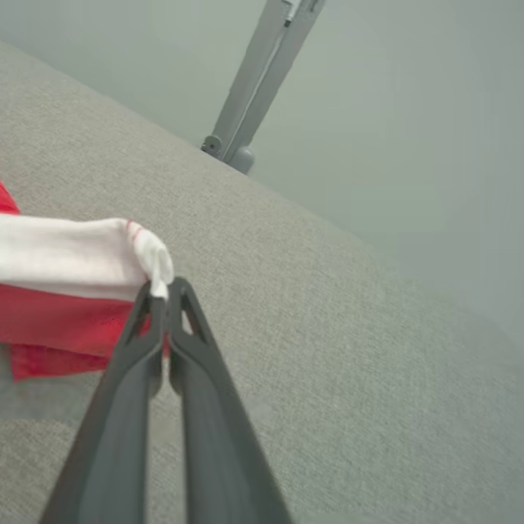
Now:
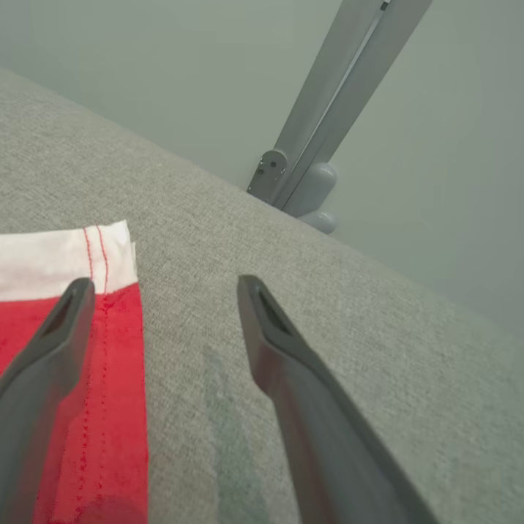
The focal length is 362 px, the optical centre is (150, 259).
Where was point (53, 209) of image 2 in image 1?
[99, 125]
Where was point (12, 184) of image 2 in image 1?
[76, 112]
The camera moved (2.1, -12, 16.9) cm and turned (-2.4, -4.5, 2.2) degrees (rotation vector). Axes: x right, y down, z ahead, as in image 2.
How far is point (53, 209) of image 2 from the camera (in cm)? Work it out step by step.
Same point in image 1: (99, 125)
Lens distortion: small
Corrected for the turn = (99, 125) rotated by (2.4, 4.5, -2.2) degrees = (122, 110)
Disparity in y = 110 - 209 = -99 px
Pixels from centre = 110 - 259 = -149 px
Depth = (focal length × move down - pixels from centre × move ahead) / disparity = (362 × (-12) - (-149) × 16.9) / (-99) = (-4344 - (-2518.1)) / (-99) = -1825.9 / (-99) = 18.4 cm
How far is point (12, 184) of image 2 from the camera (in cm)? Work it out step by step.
Same point in image 1: (76, 112)
Lens distortion: small
Corrected for the turn = (76, 112) rotated by (2.4, 4.5, -2.2) degrees = (98, 99)
Disparity in x = 98 - 12 = 86 px
Pixels from centre = 98 - 150 = -52 px
Depth = (focal length × move right - pixels from centre × move ahead) / disparity = (362 × 2.1 - (-52) × 16.9) / 86 = (760.2 - (-878.8)) / 86 = 1639 / 86 = 19.1 cm
